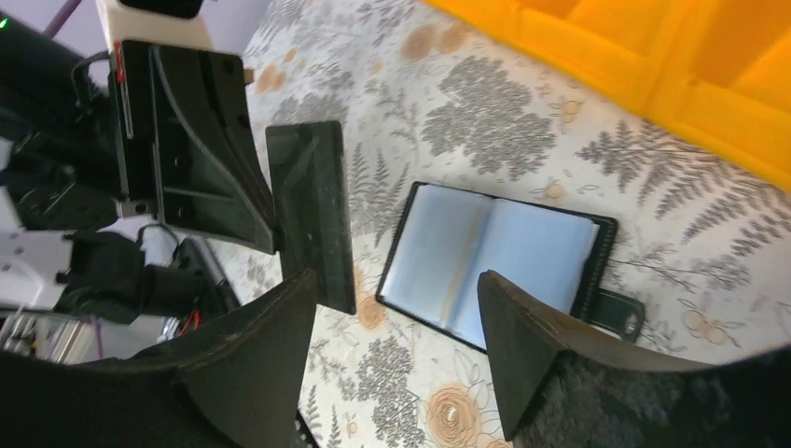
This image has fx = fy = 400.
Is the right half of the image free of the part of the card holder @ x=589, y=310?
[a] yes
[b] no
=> b
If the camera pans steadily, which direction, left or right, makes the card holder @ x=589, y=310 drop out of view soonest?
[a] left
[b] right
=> a
